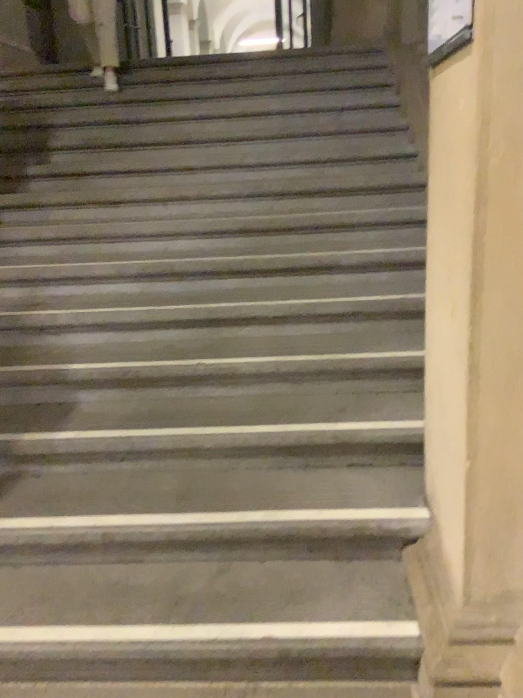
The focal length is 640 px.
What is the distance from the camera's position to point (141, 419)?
2.41 meters

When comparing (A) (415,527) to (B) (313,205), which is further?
(B) (313,205)

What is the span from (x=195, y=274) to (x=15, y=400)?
101 centimetres

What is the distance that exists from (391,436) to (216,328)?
935 millimetres

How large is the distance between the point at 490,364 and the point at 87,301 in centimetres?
203

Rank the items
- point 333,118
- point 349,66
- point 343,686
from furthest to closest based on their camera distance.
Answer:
1. point 349,66
2. point 333,118
3. point 343,686

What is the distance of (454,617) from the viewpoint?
5.19 ft

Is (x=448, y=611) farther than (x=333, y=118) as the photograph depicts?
No

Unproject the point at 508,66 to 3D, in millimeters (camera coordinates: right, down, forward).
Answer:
(487, -555, 1240)

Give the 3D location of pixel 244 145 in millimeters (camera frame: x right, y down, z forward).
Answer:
(-113, -1301, 4035)

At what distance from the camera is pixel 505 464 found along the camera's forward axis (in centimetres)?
144

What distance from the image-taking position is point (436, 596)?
67.4 inches

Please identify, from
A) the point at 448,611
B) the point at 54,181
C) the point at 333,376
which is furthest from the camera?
the point at 54,181

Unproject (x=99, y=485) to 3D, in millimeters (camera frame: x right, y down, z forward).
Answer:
(-557, 468, 2202)

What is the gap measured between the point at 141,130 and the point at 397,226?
6.68 ft

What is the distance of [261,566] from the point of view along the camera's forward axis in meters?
1.99

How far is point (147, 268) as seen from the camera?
3098 mm

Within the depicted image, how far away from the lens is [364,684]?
5.68 ft

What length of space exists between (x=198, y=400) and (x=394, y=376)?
0.77 metres

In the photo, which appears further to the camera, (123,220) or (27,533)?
(123,220)

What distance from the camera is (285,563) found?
200 centimetres

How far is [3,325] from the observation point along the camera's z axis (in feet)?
9.43

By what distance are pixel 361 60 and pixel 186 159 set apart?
5.95 feet
